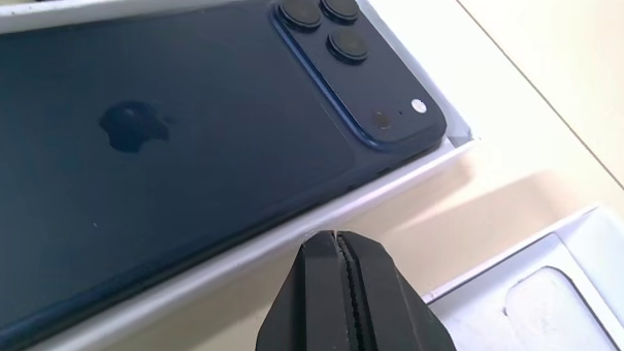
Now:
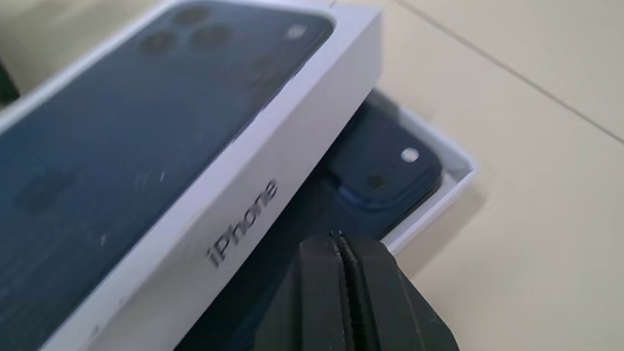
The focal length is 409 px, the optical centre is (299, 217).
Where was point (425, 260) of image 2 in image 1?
[401, 227]
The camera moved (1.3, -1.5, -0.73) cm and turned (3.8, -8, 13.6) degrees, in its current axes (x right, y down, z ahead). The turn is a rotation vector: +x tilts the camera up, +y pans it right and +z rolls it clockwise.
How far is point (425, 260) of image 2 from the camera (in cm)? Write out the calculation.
In image 1: (401, 227)
Lens distortion: small
Corrected for the turn = (401, 227) rotated by (-3.8, 8, -13.6) degrees = (467, 223)
Disparity in x = 467 − 425 = 42 px
Pixels from centre = 467 − 299 = 168 px
Depth = (focal length × move right − pixels from centre × move ahead) / disparity = (409 × 1.3 − 168 × (-0.73)) / 42 = (531.7 − (-122.64)) / 42 = 654.34 / 42 = 15.6 cm
